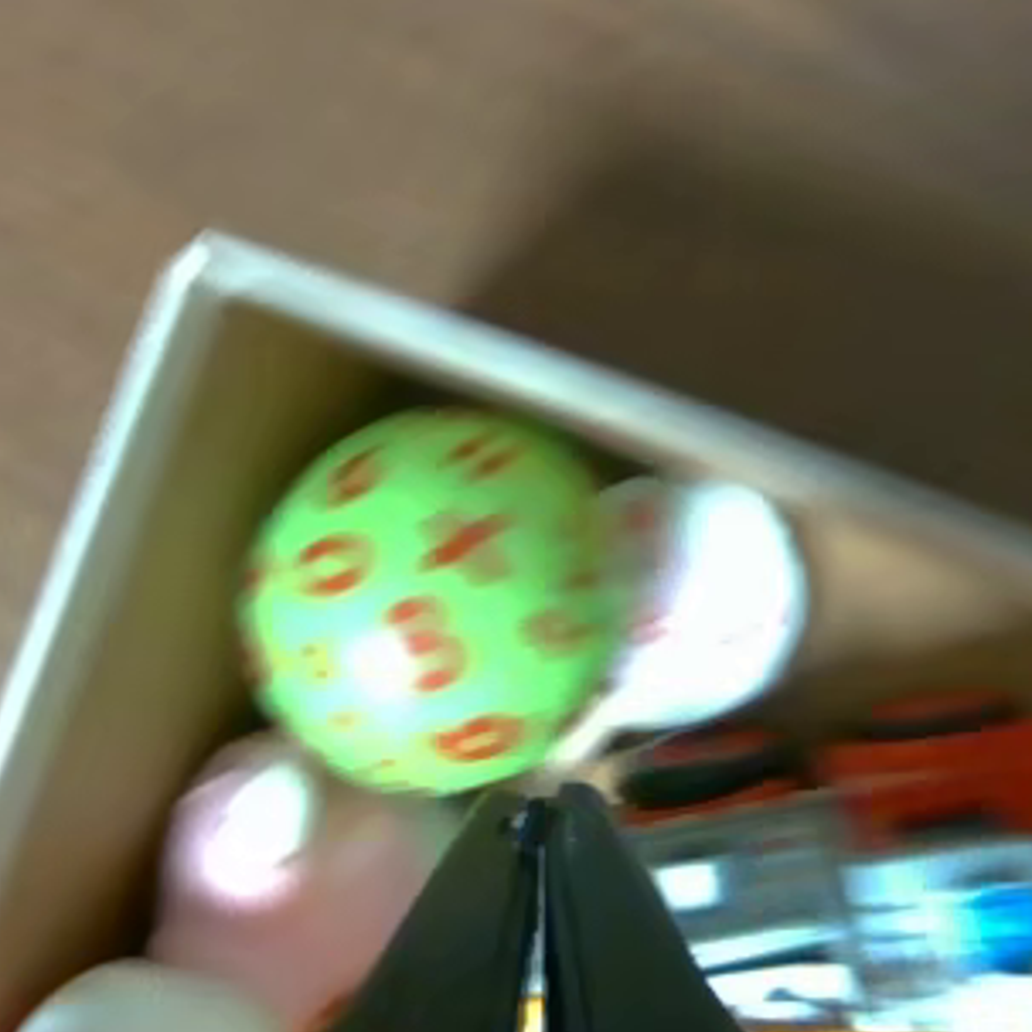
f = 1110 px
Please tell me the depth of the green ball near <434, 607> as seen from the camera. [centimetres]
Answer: Looks like 16.4 cm.
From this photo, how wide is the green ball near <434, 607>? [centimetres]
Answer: It measures about 5.8 cm.
